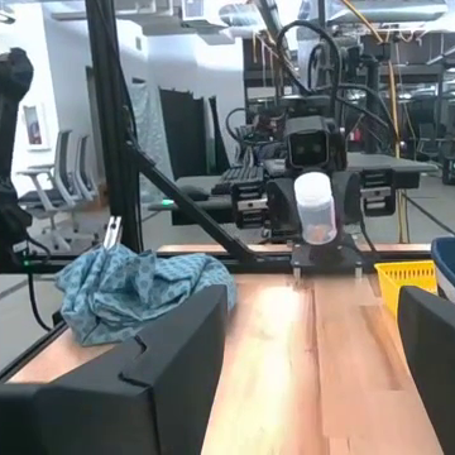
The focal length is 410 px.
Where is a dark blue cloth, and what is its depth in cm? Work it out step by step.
Location: (123, 286)
Edges: (61, 309), (219, 263)
Apparent size = √((219 - 61)² + (309 - 263)²) = 165 px
Physical size ≈ 21.3 cm
Depth = focal length · physical size / apparent size = 410 · 21.3 / 165 = 52.9 cm
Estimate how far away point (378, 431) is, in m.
0.356
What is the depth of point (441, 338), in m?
0.081
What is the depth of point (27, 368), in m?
0.454
